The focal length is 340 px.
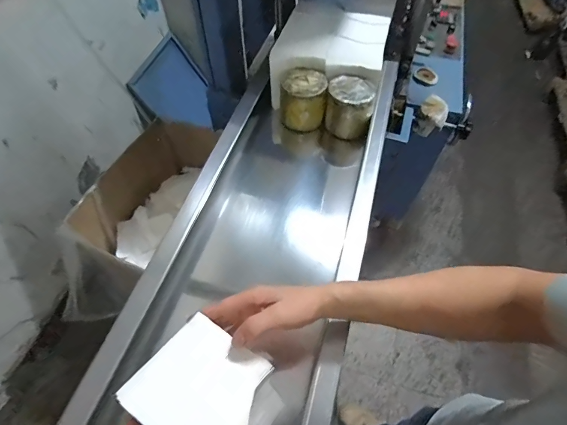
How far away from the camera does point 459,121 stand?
0.980 m

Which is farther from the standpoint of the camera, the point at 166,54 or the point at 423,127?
the point at 166,54

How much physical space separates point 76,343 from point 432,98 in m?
1.603

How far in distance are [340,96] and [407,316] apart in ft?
1.440

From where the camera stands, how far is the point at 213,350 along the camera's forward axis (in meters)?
0.377

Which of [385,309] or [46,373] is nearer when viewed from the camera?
[385,309]

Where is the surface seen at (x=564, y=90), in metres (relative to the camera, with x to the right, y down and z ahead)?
(1.673, -0.729, 2.002)

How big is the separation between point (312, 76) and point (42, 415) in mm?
1542

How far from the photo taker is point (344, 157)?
0.755 metres

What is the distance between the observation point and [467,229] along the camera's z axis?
67.09 inches

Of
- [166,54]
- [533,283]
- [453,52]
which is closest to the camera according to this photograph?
[533,283]

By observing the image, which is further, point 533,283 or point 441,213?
point 441,213

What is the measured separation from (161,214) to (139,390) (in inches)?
26.14

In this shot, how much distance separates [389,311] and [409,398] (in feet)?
3.679

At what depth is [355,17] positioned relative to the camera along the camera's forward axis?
76.3cm

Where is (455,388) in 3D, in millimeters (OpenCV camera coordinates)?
(671, 688, 1311)

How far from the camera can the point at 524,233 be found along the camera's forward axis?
5.374ft

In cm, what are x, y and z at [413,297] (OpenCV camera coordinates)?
(14.6, 9.5, 37.8)

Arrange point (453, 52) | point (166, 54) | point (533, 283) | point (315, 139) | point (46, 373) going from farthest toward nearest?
1. point (166, 54)
2. point (46, 373)
3. point (453, 52)
4. point (315, 139)
5. point (533, 283)

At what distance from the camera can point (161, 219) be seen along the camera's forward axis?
95.1cm

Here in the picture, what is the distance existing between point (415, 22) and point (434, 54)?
0.311 metres

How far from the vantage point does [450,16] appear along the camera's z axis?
1241 mm

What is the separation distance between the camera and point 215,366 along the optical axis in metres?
0.369
